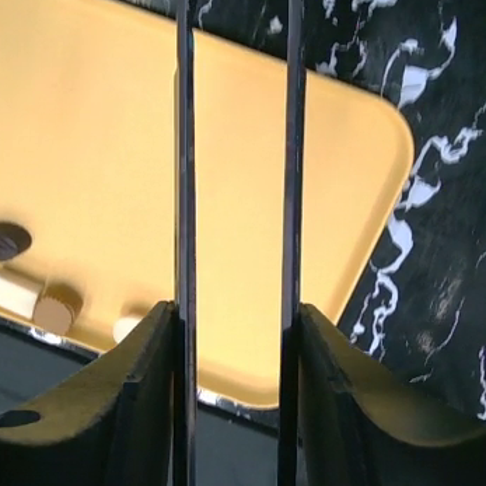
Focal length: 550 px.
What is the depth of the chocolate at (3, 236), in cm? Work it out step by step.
True size ≈ 2.6 cm
Endpoints: (3, 221), (3, 261)
Apparent size = 261 − 221 = 40 px
Depth = focal length × true size ÷ apparent size = 550 × 2.6 ÷ 40 = 35.8 cm
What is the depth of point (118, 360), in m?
0.100
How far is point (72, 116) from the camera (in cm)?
32.6
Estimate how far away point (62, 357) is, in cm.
40.0
